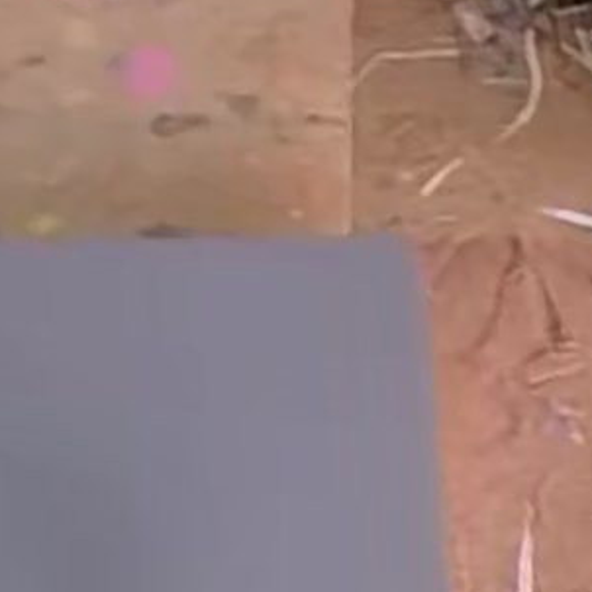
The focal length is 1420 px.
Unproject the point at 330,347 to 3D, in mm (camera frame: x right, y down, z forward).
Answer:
(26, 40, 1086)

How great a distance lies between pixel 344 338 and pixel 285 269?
7.1cm

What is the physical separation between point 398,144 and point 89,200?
4.874ft

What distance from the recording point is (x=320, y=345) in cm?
108.6

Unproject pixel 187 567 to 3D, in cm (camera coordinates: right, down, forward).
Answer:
(-8.8, 22.2, 117.4)

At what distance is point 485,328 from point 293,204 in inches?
41.57

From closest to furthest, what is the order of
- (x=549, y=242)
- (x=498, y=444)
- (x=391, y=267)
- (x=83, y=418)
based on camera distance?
(x=391, y=267)
(x=83, y=418)
(x=498, y=444)
(x=549, y=242)

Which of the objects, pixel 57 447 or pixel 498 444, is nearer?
pixel 57 447

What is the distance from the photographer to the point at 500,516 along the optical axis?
194.0 centimetres

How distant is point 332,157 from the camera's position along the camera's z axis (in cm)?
124.4

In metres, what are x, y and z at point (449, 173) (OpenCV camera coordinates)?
(0.276, -0.220, 2.532)

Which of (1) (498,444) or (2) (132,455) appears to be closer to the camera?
(2) (132,455)

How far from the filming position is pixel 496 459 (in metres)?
2.030

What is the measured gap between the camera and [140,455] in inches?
45.43

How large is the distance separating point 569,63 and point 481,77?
0.176m

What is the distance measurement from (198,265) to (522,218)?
143.0 cm

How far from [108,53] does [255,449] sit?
442mm

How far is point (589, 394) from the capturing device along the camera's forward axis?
81.97 inches

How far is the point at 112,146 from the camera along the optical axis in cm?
123.7

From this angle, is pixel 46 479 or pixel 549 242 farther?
pixel 549 242

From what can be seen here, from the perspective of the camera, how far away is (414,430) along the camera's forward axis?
1.108m

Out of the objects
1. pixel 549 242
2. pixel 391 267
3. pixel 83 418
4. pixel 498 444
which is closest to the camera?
pixel 391 267

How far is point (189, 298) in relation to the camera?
1091mm
